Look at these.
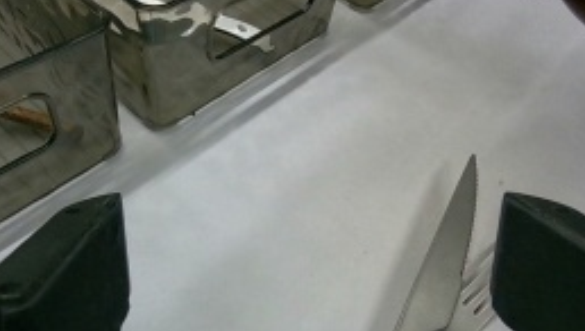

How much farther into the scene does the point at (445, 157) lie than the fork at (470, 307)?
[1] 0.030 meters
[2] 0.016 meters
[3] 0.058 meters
3
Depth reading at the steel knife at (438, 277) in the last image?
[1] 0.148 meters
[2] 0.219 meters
2
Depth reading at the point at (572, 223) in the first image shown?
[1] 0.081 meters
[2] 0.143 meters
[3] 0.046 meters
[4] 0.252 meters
1
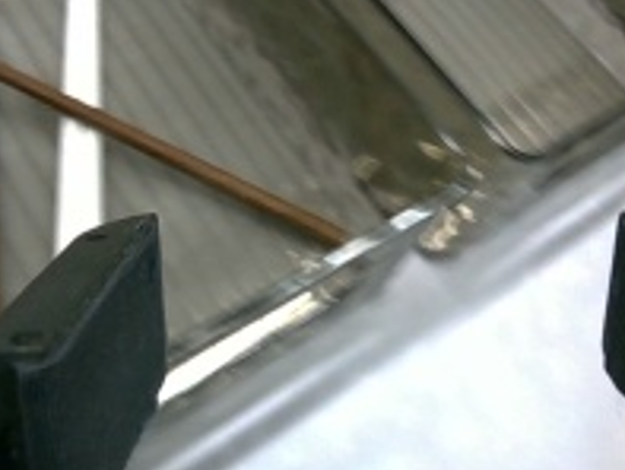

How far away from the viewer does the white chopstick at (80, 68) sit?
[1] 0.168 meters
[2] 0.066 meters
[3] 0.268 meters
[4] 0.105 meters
3
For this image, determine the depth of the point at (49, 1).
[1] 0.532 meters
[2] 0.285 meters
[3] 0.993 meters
2
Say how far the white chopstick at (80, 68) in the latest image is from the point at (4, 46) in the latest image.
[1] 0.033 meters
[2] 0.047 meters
1
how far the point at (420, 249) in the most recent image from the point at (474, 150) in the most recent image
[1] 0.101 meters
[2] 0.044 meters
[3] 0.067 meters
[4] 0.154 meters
3
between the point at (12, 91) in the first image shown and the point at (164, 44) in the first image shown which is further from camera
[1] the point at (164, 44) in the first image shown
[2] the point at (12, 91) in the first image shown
1
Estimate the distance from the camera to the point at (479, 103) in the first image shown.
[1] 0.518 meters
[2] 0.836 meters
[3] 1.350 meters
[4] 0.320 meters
4
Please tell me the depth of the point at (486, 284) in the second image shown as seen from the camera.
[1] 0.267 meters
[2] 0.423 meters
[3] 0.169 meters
1
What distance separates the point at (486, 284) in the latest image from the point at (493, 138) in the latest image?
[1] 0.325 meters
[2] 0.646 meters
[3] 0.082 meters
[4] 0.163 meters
3
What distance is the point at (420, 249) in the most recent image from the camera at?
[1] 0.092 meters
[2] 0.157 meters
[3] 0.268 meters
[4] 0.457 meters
3
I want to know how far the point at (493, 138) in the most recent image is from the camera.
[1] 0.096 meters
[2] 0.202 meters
2
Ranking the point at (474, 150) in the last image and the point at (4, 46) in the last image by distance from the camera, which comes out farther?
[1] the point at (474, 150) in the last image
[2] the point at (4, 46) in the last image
2
